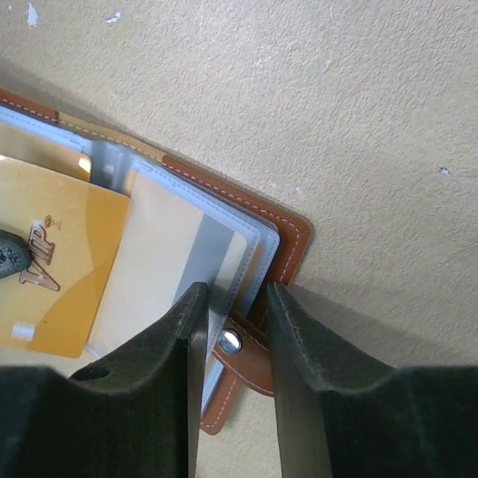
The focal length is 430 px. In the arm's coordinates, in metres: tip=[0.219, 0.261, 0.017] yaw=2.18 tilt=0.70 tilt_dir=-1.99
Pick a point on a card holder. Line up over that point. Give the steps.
Card holder: at (247, 370)
Spot straight below the gripper: (239, 288)
Gap right in the picture ≈ 0.003 m
Gap up in the picture ≈ -0.032 m
Picture right, in the arm's axes = (cos(yaw), sin(yaw)) = (cos(2.18), sin(2.18)) = (-0.572, 0.820)
Picture up, in the arm's axes = (-sin(yaw), cos(yaw)) = (-0.820, -0.572)
Move = gap right × picture right + gap up × picture up = 0.003 × (-0.572, 0.820) + (-0.032) × (-0.820, -0.572) = (0.025, 0.021) m
Goal = tip + move = (0.219, 0.261) + (0.025, 0.021) = (0.244, 0.282) m
Distance to move = √(0.025² + 0.021²) = 0.033 m
Lined up to begin with (within 0.02 m)? 0.033 ≥ 0.02, so no
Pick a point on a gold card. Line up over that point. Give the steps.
Gold card: at (30, 313)
Spot straight below the gripper: (239, 288)
Gap right in the picture ≈ -0.086 m
Gap up in the picture ≈ -0.018 m
Picture right, in the arm's axes = (cos(yaw), sin(yaw)) = (cos(2.18), sin(2.18)) = (-0.572, 0.820)
Picture up, in the arm's axes = (-sin(yaw), cos(yaw)) = (-0.820, -0.572)
Move = gap right × picture right + gap up × picture up = -0.086 × (-0.572, 0.820) + (-0.018) × (-0.820, -0.572) = (0.064, -0.060) m
Goal = tip + move = (0.219, 0.261) + (0.064, -0.060) = (0.283, 0.201) m
Distance to move = √(0.064² + (-0.060)²) = 0.088 m
Lined up to begin with (within 0.02 m)? 0.088 ≥ 0.02, so no
